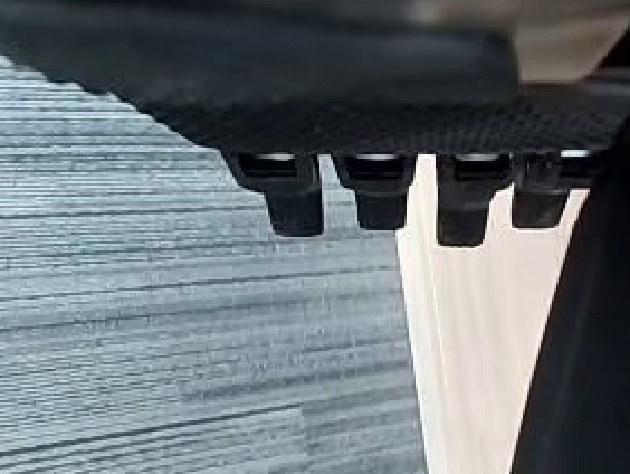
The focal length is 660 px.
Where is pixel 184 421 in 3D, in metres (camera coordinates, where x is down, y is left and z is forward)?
(0.159, 0.113, 0.578)

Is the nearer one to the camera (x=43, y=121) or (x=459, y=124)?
(x=459, y=124)

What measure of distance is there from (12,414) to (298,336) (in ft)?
0.78

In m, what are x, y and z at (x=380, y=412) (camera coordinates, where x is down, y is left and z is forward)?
(0.168, -0.063, 0.625)

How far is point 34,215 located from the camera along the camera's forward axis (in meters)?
0.58

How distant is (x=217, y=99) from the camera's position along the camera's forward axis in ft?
0.23

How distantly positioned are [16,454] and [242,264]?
0.781 feet

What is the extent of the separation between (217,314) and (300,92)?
1.801ft

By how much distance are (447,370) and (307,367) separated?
0.13 m

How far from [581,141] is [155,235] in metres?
0.56

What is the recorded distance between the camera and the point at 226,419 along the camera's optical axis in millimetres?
587

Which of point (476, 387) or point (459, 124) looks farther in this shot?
point (476, 387)

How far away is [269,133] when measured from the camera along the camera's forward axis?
8.0cm

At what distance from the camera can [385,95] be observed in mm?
65

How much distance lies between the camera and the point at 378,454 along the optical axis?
0.62 m

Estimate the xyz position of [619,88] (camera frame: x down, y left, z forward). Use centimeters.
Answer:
(-1.3, -2.7, 5.9)

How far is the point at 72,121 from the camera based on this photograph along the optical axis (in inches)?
23.78

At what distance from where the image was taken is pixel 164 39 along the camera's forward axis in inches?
2.30

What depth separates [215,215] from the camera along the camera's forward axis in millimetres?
620

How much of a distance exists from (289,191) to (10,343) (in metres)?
0.49
